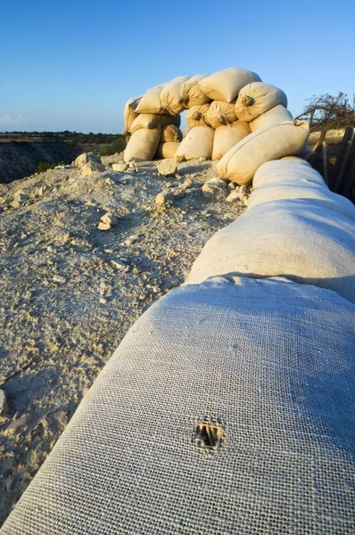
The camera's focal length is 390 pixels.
Q: Please compute the straight-line distance between the burlap sandbag seen at [263, 150] and the sandbag barrier seen at [218, 122]. Use meters. Just the number.
A: 0.93
Q: The burlap sandbag seen at [263, 150] or the sandbag barrier seen at [218, 122]: which one is farther away from the camera?
A: sandbag barrier
